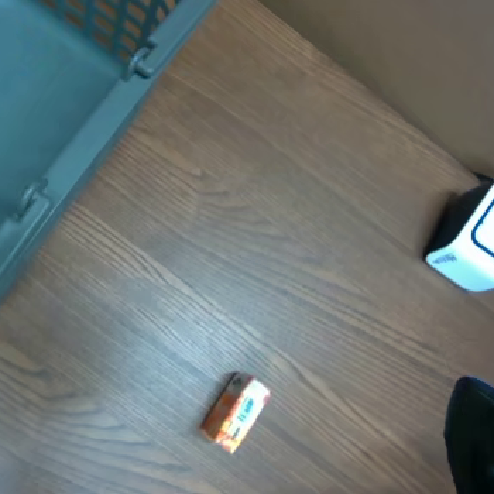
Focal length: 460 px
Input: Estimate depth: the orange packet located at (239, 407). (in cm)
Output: about 46.6cm
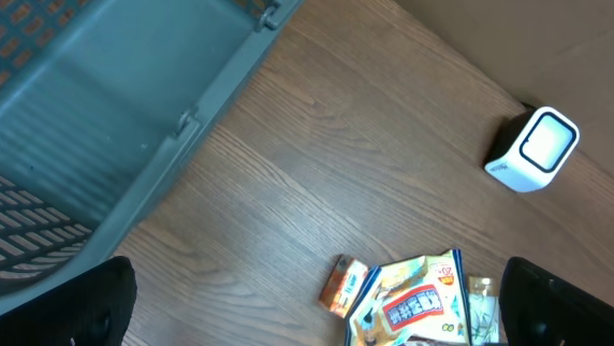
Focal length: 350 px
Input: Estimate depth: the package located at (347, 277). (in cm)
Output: about 47.9cm
